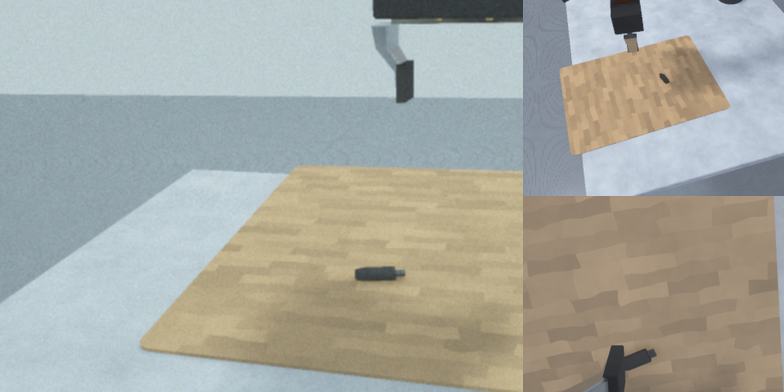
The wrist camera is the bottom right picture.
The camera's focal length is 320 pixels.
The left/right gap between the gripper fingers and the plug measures 4 centimeters to the left.
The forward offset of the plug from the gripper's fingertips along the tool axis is 11 centimeters.
